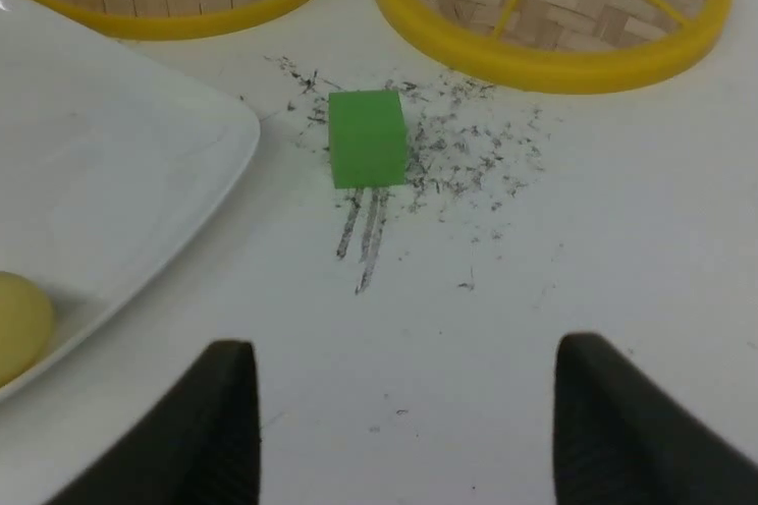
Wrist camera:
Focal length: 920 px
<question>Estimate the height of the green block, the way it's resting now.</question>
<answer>3.5 centimeters</answer>
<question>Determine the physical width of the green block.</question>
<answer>3.6 centimeters</answer>
